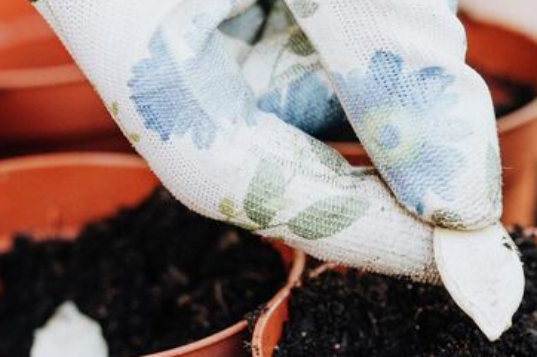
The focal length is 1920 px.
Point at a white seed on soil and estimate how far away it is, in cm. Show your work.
Pixel: (482, 274)
Edge pixels: (459, 230), (508, 328)
Size in the image = √((508 − 459)² + (328 − 230)²) = 110 px
True size ≈ 1.7 cm
Depth = focal length × true size / size in the image = 1920 × 1.7 / 110 = 29.7 cm
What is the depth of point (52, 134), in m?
0.413
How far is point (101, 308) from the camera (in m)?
0.362
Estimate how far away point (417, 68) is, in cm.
29.3
